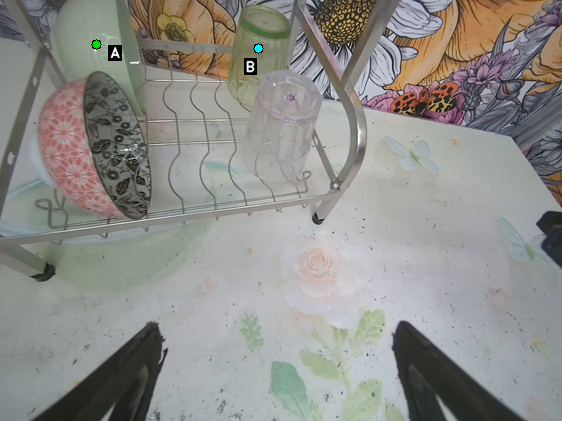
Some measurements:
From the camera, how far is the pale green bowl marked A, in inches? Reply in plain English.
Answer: Roughly 8.3 in from the viewpoint.
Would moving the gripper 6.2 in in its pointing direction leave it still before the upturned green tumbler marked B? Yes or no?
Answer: Yes.
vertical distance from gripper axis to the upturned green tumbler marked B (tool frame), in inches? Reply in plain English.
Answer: 4.6 in up in the tool frame.
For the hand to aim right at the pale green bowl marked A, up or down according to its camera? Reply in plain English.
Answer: Nudge it up.
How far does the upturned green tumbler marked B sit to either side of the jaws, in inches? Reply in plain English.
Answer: 0.8 in left, more or less.
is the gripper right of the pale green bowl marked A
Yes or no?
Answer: Yes.
